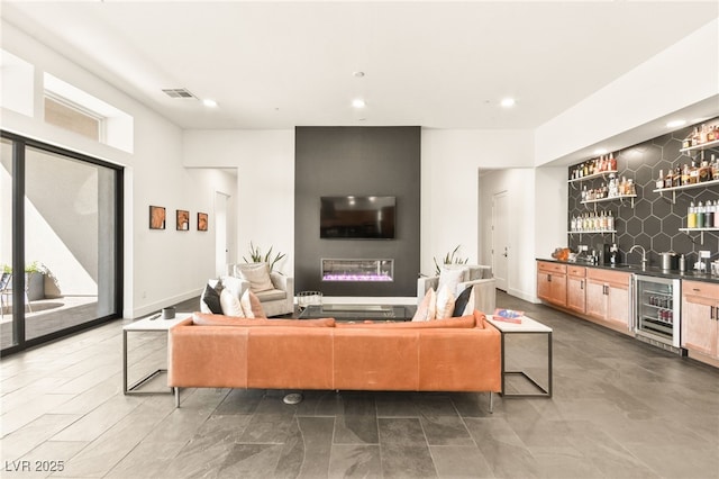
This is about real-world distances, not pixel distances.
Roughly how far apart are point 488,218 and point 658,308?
4812 millimetres

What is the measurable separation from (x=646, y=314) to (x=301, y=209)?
5313mm

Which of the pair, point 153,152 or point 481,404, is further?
point 153,152

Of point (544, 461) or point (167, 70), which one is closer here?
point (544, 461)

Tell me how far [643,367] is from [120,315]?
22.2ft

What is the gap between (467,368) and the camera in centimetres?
235

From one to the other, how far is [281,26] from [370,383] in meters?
3.34

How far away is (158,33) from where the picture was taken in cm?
343

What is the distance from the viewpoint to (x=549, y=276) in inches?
234

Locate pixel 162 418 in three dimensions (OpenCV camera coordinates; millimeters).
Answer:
(-1396, 1269, 2391)

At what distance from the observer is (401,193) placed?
20.7ft

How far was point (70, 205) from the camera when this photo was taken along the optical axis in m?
4.60

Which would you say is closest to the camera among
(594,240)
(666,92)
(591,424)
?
(591,424)

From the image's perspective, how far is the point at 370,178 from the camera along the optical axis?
6336 millimetres

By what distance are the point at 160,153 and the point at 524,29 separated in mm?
5689

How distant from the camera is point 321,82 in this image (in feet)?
14.7

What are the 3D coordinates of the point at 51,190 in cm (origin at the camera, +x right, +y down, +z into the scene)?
(-393, -62, 430)

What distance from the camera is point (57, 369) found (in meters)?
3.25

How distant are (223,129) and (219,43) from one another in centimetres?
323

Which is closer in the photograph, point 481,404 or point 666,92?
point 481,404

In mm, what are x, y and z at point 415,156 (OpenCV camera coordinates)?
(1037, -1540, 6297)

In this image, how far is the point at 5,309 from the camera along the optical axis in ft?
12.3

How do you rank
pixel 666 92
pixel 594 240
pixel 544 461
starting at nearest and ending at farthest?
pixel 544 461, pixel 666 92, pixel 594 240
